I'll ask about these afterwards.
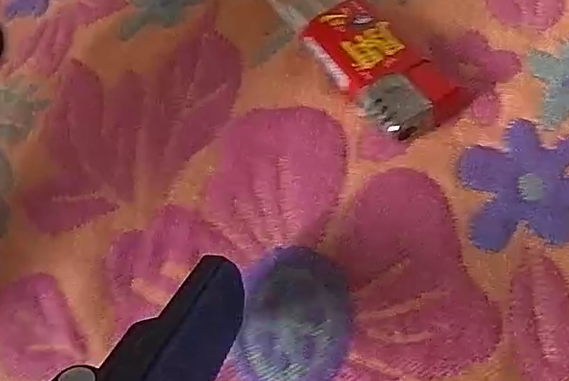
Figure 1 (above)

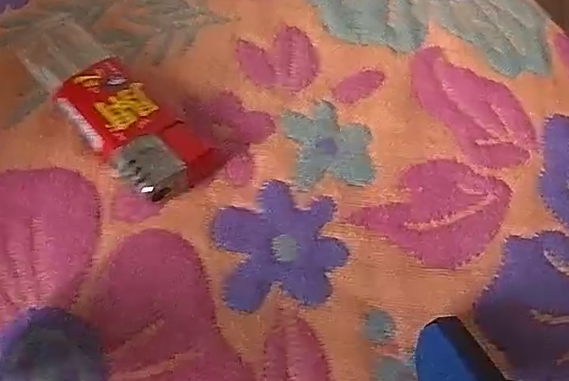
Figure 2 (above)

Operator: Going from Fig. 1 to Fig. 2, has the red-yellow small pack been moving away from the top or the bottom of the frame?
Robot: The top.
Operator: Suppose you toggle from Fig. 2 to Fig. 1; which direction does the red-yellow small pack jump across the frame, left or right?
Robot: Right.
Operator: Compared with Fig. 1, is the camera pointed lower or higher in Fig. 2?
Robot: Higher.
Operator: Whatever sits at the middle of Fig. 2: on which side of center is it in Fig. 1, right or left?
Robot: Right.
